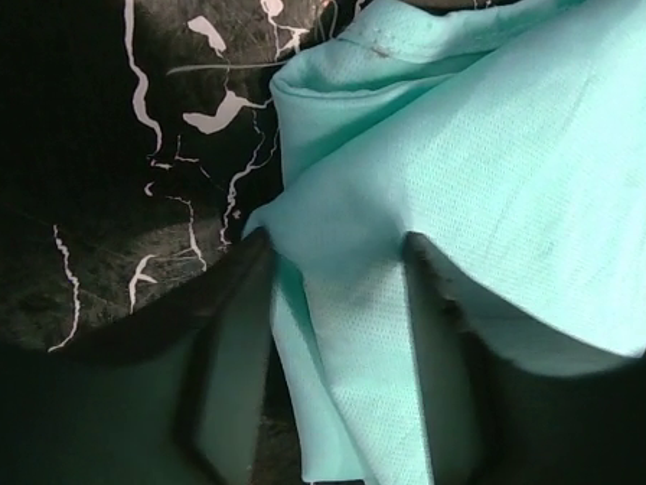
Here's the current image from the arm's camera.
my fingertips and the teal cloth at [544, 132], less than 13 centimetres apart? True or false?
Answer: True.
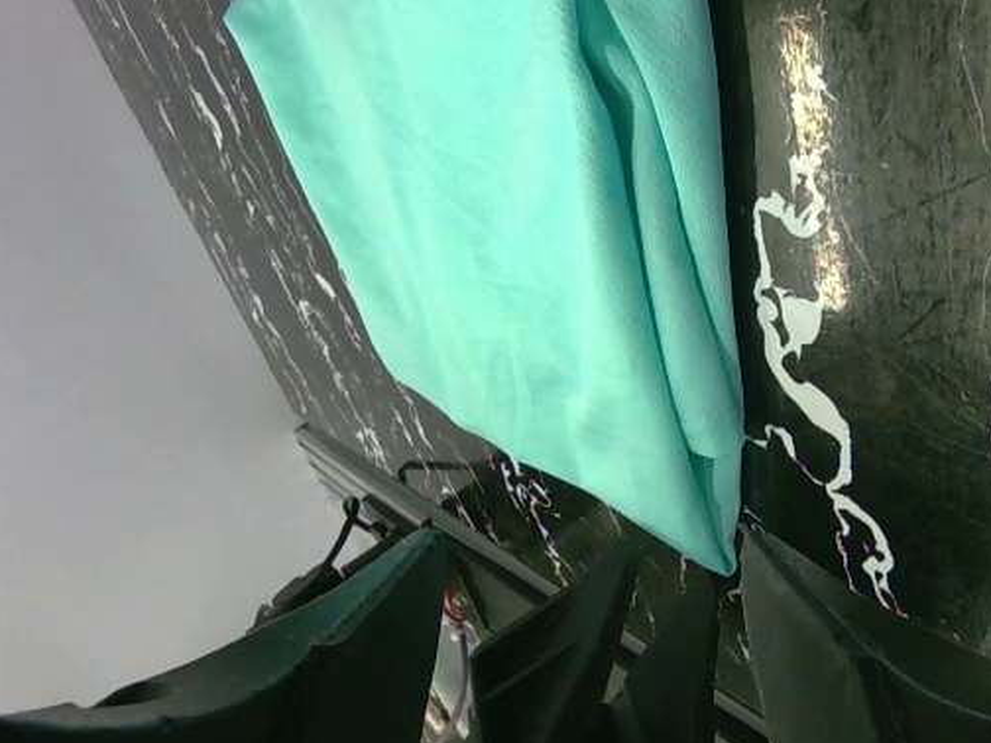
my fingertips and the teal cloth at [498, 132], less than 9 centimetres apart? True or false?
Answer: False.
